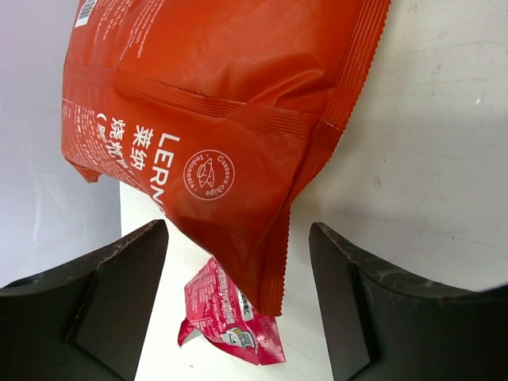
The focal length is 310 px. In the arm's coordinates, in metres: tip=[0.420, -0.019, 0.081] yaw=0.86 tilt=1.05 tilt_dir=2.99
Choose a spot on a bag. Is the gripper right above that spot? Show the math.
Bag: at (214, 105)
Where the gripper would land: (245, 226)
Gap right in the image ≈ -0.012 m
Gap up in the image ≈ 0.060 m
Image right, in the arm's axes = (cos(yaw), sin(yaw)) = (cos(0.86), sin(0.86)) = (0.652, 0.758)
Image up, in the arm's axes = (-sin(yaw), cos(yaw)) = (-0.758, 0.652)
Move = gap right × image right + gap up × image up = -0.012 × (0.652, 0.758) + 0.060 × (-0.758, 0.652) = (-0.053, 0.030) m
New position = tip + move = (0.420, -0.019) + (-0.053, 0.030) = (0.367, 0.011) m
Distance to move = √((-0.053)² + 0.030²) = 0.061 m
Lined up (within 0.02 m)? 0.061 ≥ 0.02, so no
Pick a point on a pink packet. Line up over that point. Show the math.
Pink packet: at (221, 313)
Where the gripper would land: (245, 226)
Gap right in the image ≈ -0.067 m
Gap up in the image ≈ -0.079 m
Image right, in the arm's axes = (cos(yaw), sin(yaw)) = (cos(0.86), sin(0.86)) = (0.652, 0.758)
Image up, in the arm's axes = (-sin(yaw), cos(yaw)) = (-0.758, 0.652)
Move = gap right × image right + gap up × image up = -0.067 × (0.652, 0.758) + (-0.079) × (-0.758, 0.652) = (0.016, -0.102) m
New position = tip + move = (0.420, -0.019) + (0.016, -0.102) = (0.436, -0.121) m
Distance to move = √(0.016² + (-0.102)²) = 0.103 m
Lined up already (within 0.02 m)? 0.103 ≥ 0.02, so no
